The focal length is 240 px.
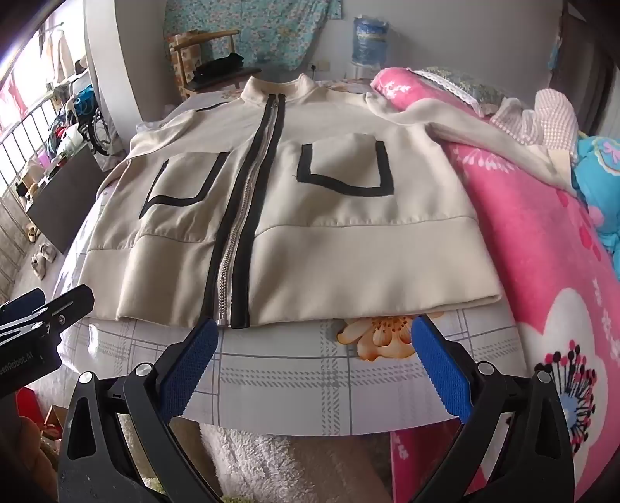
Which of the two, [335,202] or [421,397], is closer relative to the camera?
[421,397]

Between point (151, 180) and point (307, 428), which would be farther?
point (151, 180)

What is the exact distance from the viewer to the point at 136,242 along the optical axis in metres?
0.207

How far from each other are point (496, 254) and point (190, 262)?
326 mm

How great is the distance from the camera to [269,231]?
21.8 centimetres

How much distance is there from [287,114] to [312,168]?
232mm

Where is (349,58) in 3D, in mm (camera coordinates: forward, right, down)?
(1380, 255, -1522)

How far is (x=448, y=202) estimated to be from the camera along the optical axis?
0.743ft

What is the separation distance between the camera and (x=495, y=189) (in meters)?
0.244

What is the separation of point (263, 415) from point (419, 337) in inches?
4.98

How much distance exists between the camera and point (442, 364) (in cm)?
7.3

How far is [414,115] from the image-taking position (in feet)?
1.187

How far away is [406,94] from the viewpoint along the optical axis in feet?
1.498

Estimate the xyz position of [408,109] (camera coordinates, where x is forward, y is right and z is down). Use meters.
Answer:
(0.385, 0.182, -0.288)

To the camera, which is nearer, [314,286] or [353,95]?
[314,286]

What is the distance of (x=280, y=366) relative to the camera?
16.5cm

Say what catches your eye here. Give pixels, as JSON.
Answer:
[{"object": "pink blanket", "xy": [543, 252]}]

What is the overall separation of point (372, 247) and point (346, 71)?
193.9 cm
